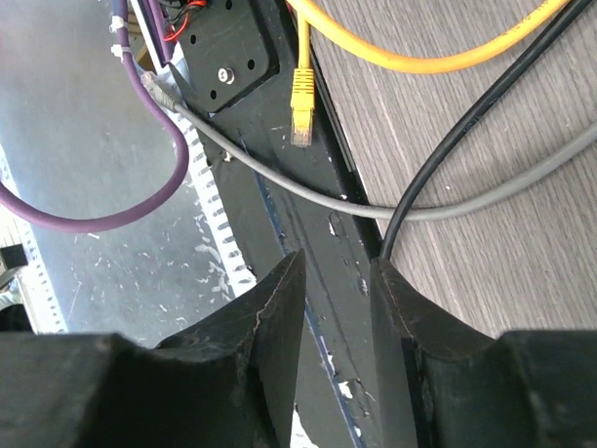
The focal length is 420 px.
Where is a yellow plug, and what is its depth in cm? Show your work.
Position in the image: (303, 74)
Edge pixels: (302, 68), (302, 146)
Size in the image = 146 - 68 = 78 px
Actual size ≈ 4.4 cm
Distance = focal length · actual size / size in the image = 420 · 4.4 / 78 = 23.7 cm
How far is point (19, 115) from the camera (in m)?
0.48
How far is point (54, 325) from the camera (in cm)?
54.1
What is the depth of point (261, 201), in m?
0.28
